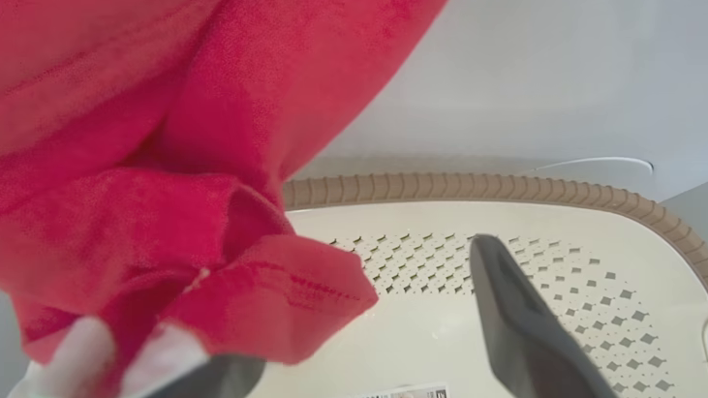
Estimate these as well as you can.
The surface at column 600, row 260 sits twenty-six centimetres from the camera.
The surface at column 443, row 59 lies at roughly fifteen centimetres from the camera.
The picture puts the surface at column 550, row 183 at a depth of twenty-four centimetres.
Of the surface at column 395, row 208 and the surface at column 391, row 352, the one sitting further away is the surface at column 391, row 352.
The picture puts the surface at column 474, row 344 at a depth of thirty-four centimetres.
Seen from the camera, the surface at column 451, row 100 lies at a depth of seventeen centimetres.
